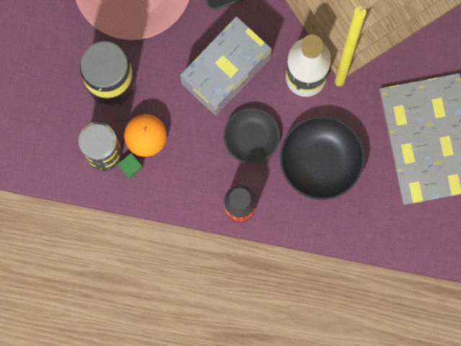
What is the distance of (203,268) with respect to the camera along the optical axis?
3541 millimetres

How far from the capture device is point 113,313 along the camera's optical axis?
3531 mm

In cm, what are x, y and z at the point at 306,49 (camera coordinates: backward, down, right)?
(-251.0, -16.8, 10.3)

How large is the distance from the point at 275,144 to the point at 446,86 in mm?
267

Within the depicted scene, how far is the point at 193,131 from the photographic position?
273.0 centimetres

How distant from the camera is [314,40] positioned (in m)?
2.512

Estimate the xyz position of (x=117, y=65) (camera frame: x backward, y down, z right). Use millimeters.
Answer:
(-2596, -152, -159)

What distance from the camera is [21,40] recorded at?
2750 mm

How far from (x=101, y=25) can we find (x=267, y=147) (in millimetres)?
305

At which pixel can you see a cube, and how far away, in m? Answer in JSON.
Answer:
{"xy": [130, 166], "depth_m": 2.699}

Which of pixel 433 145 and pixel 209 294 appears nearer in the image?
pixel 433 145

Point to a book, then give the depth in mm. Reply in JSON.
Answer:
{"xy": [426, 136], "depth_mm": 2716}

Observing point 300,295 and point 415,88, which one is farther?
point 300,295

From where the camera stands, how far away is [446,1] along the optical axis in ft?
8.993

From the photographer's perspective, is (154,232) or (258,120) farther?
(154,232)

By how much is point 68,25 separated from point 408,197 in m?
0.566

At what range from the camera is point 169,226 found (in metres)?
3.552

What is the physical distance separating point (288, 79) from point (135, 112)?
0.234 metres

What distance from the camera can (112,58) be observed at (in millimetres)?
2598
